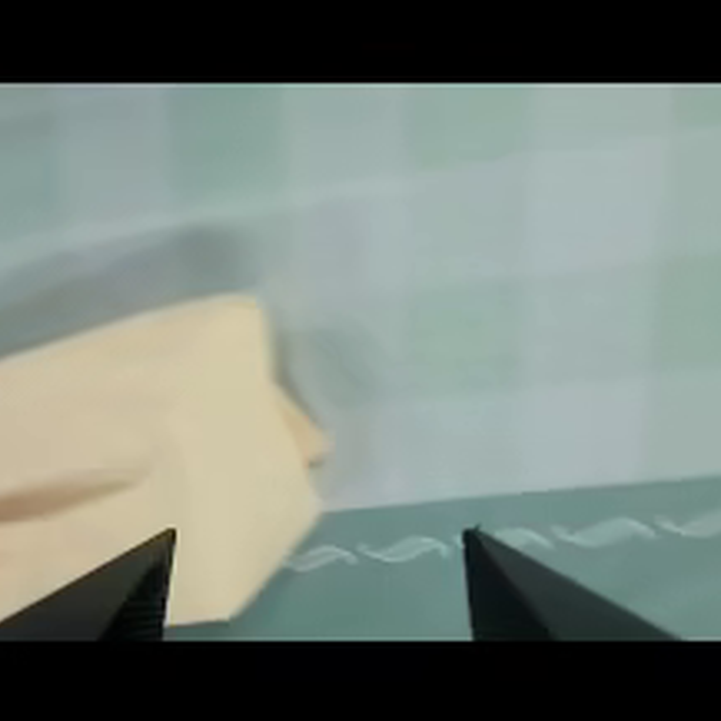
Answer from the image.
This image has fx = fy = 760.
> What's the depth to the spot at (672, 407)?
0.261 m from the camera.
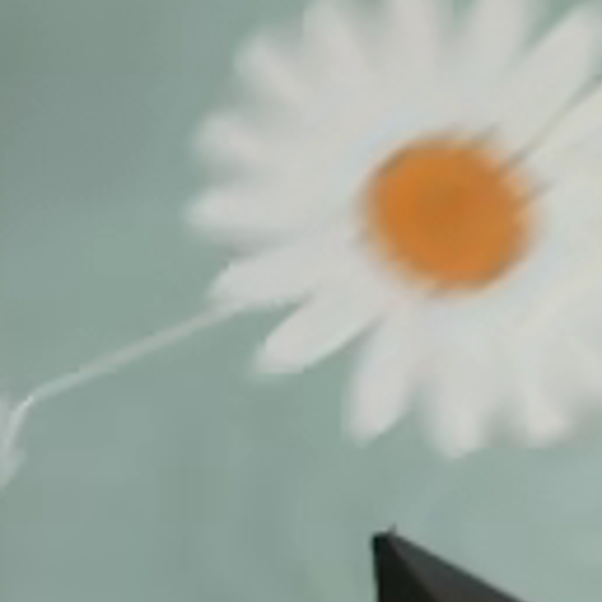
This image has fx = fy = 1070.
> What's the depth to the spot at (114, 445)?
0.274 m from the camera.
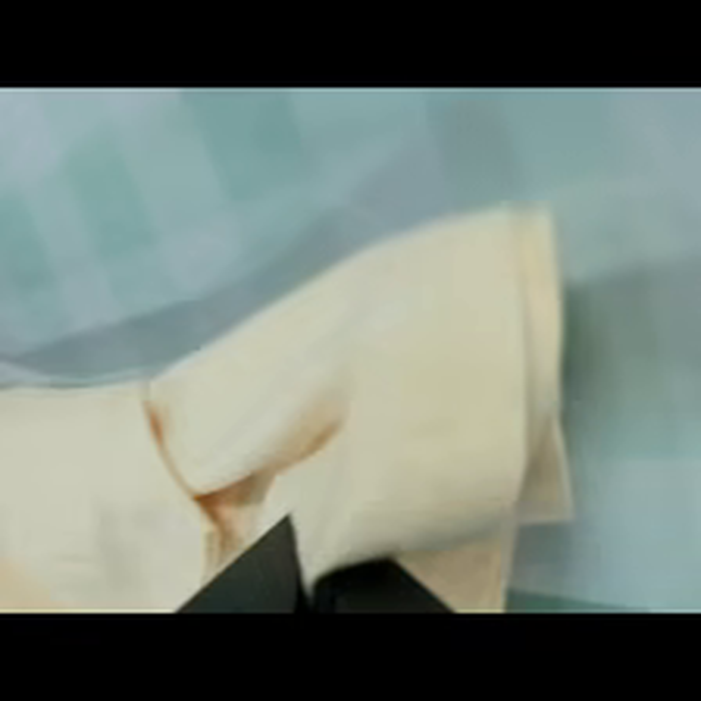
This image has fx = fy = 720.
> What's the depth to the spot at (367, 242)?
0.192 m from the camera.
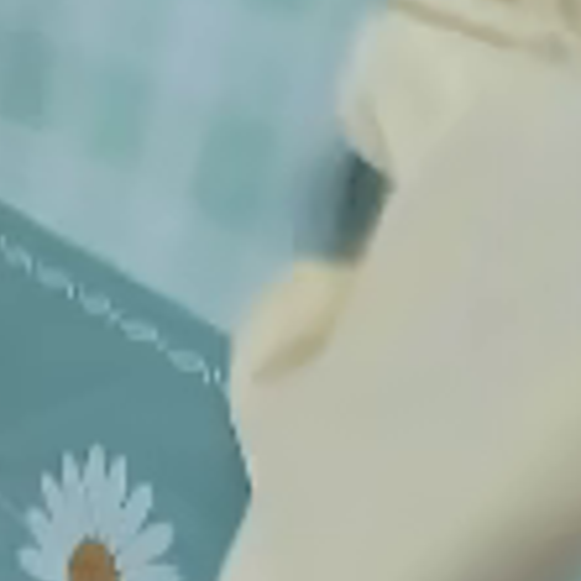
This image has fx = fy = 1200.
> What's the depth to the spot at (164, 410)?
0.518 m from the camera.
